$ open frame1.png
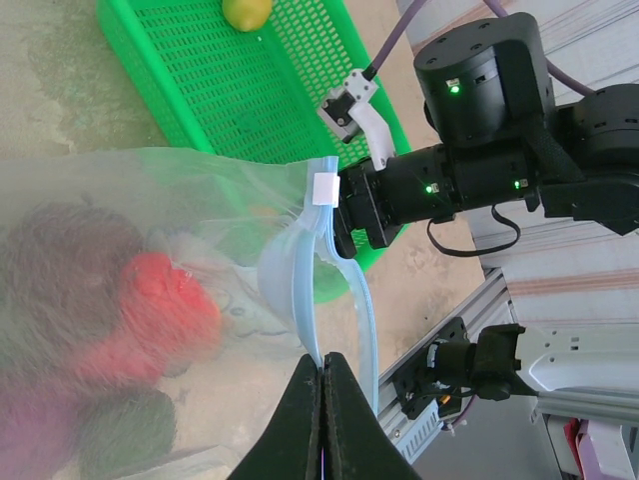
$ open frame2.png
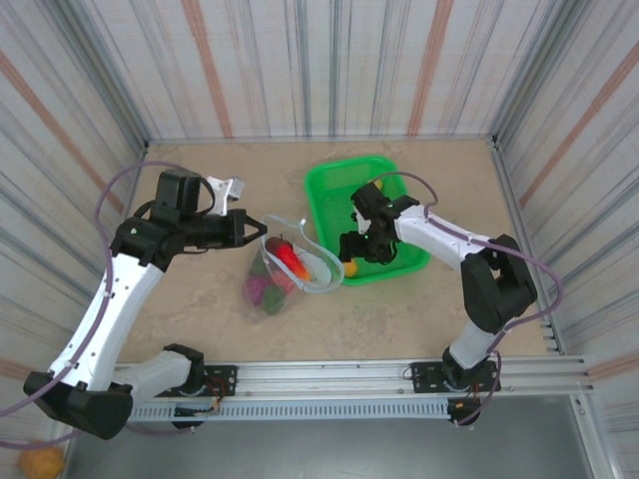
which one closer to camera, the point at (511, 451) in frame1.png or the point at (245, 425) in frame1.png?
the point at (245, 425) in frame1.png

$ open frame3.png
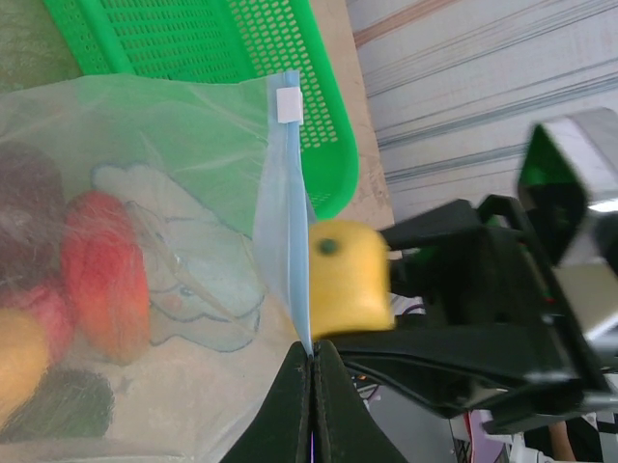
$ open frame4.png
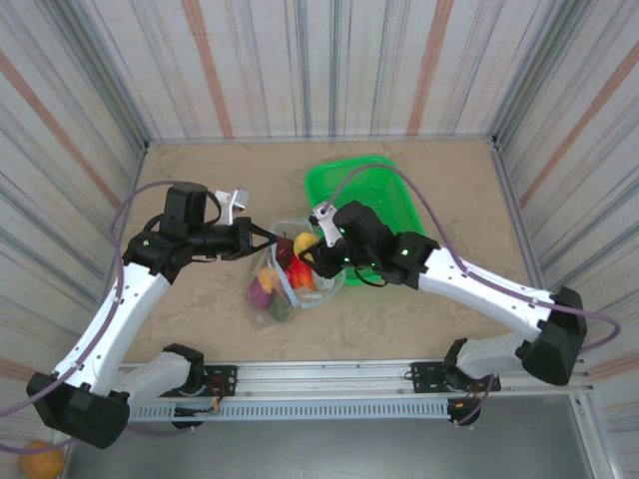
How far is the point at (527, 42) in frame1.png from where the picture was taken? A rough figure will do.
21 centimeters

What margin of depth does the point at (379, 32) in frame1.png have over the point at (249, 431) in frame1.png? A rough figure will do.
30 centimeters

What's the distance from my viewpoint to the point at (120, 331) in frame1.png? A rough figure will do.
29 centimeters

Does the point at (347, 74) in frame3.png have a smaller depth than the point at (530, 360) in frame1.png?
no

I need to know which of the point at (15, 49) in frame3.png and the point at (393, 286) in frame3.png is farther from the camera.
the point at (15, 49) in frame3.png

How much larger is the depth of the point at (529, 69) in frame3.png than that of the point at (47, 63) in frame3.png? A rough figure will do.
34 centimeters

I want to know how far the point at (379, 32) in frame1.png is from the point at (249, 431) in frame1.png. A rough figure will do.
64 centimeters

